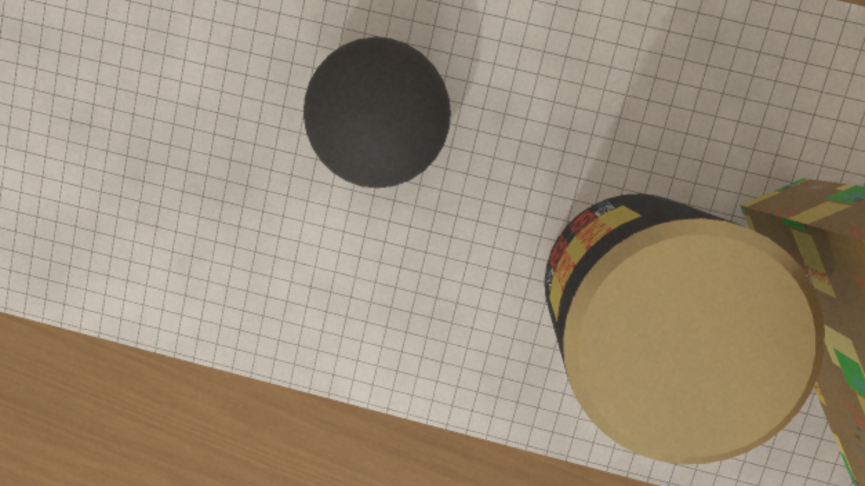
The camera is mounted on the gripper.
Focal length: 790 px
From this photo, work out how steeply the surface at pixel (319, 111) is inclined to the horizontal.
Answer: 41°.
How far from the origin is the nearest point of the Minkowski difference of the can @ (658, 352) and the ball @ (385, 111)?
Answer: 0.06 m.
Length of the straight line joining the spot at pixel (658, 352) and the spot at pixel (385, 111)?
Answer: 0.12 m.
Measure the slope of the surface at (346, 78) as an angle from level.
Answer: 30°.
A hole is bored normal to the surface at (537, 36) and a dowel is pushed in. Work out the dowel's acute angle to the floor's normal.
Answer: 0°.
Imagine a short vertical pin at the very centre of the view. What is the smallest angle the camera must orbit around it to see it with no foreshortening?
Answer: 81°.
